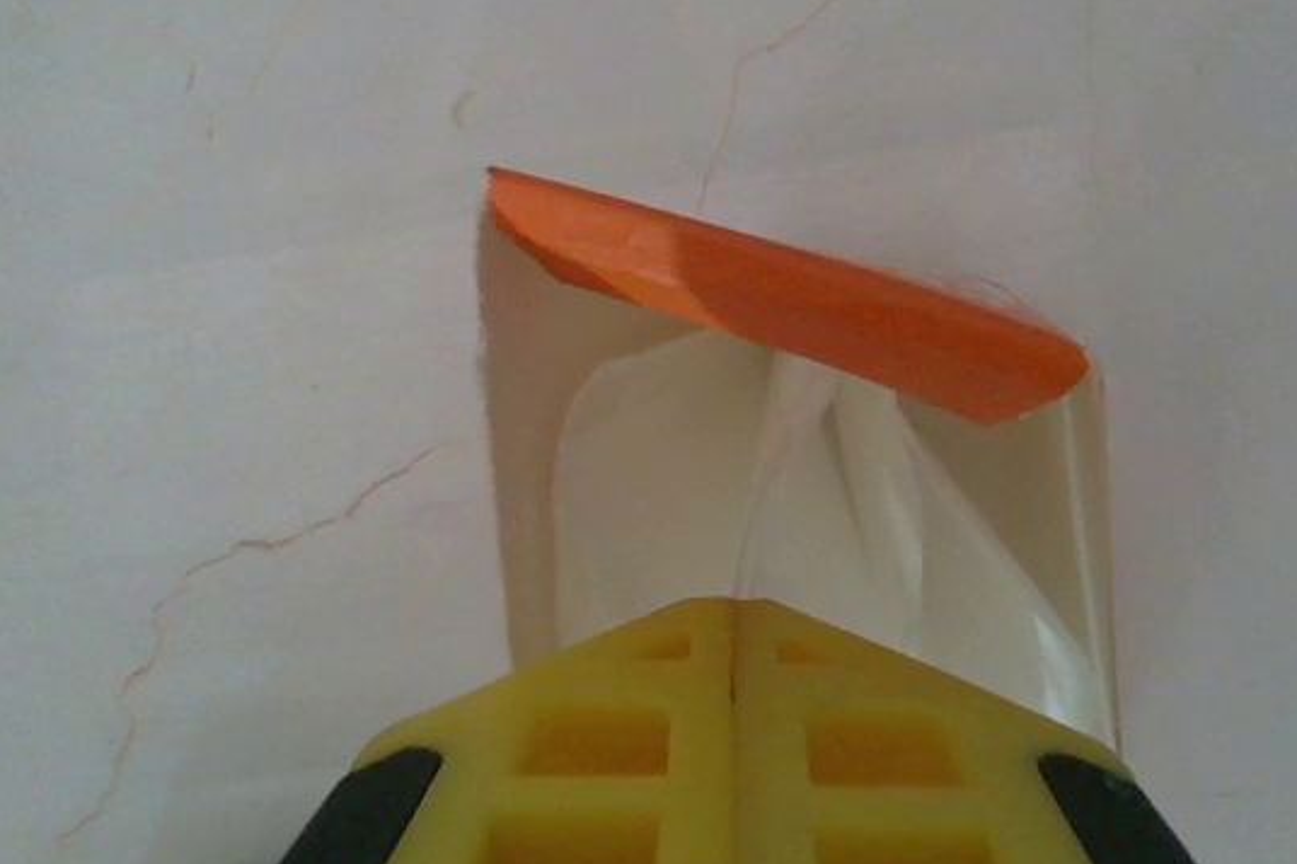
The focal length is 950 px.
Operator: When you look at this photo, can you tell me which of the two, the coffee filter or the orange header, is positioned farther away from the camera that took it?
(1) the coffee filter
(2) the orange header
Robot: (1) the coffee filter
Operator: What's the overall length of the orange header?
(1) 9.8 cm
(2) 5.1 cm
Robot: (2) 5.1 cm
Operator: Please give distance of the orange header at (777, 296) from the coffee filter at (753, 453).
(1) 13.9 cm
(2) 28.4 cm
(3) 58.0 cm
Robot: (1) 13.9 cm
